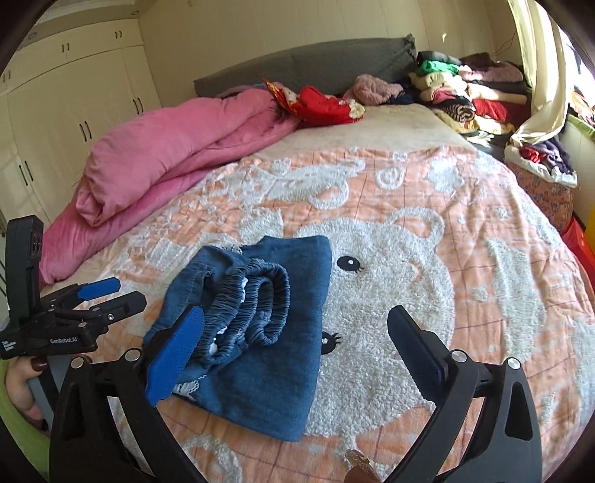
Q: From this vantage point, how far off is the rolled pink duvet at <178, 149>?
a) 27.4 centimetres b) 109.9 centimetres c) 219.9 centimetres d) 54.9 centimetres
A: d)
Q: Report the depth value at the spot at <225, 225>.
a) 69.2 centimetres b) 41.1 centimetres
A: b)
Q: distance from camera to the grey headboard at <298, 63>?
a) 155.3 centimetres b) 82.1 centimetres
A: a)
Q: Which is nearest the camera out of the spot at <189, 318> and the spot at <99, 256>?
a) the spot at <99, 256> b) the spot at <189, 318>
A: b)
